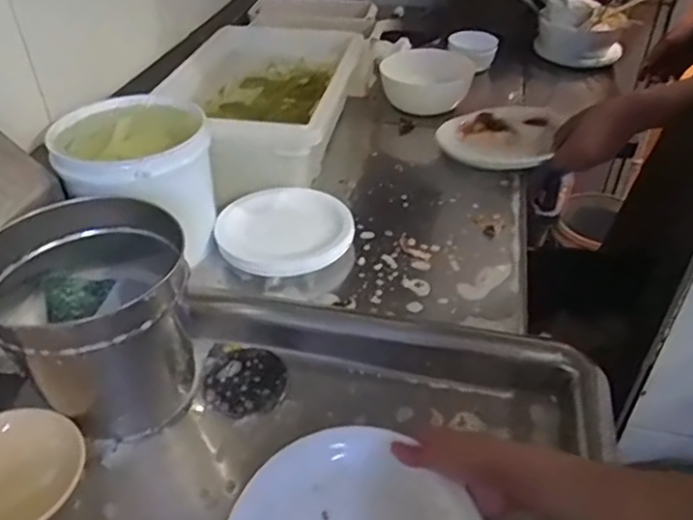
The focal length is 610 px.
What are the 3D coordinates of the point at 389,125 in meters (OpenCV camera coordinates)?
(0.082, -0.255, 1.146)

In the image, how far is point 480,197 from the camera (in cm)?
100.5

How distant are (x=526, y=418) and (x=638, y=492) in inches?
7.86

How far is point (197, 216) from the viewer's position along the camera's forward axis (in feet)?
2.629

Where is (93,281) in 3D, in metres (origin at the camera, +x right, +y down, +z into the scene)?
(-0.293, 0.025, 0.700)

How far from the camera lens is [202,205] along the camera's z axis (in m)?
0.808

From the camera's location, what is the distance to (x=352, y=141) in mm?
1204

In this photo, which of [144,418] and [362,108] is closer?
[144,418]

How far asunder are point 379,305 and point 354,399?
0.123m

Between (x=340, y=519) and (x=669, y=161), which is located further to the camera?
(x=669, y=161)

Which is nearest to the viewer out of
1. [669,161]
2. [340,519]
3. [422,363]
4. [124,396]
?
[340,519]

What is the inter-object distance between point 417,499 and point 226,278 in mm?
395

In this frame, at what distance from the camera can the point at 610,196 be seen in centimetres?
176.2

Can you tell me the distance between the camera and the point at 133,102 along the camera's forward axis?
0.806m

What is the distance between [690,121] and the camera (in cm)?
88.6

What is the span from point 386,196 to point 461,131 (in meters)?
0.171

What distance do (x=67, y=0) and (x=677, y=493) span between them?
3.338ft

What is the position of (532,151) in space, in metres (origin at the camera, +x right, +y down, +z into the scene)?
(0.291, -0.171, 0.951)

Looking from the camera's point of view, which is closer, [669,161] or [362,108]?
[669,161]

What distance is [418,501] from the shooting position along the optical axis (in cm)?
55.0

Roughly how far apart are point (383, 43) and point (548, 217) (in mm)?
552

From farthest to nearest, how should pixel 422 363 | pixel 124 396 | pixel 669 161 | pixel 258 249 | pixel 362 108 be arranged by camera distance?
1. pixel 362 108
2. pixel 669 161
3. pixel 258 249
4. pixel 422 363
5. pixel 124 396

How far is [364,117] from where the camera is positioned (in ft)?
3.799
